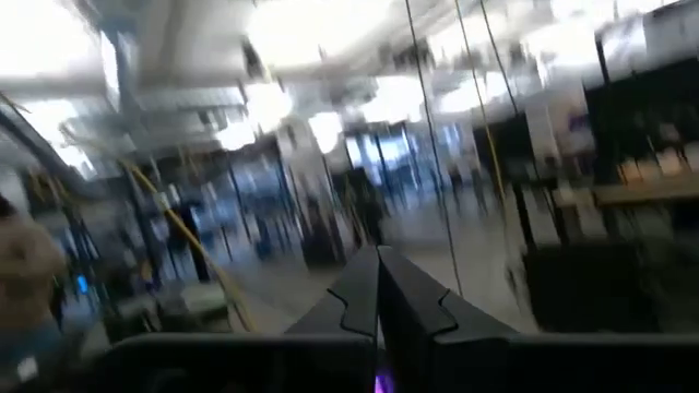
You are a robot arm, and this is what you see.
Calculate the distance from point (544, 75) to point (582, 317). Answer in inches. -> I get 88.5 in.
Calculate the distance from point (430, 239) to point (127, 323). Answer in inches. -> I get 159.8 in.
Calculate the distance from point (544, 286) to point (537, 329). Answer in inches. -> I get 13.4 in.
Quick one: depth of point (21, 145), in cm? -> Point (21, 145) sits about 374.3 cm away.
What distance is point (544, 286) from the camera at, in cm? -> It's roughly 234.5 cm from the lens.
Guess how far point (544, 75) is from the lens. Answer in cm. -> Estimated at 332.3 cm.
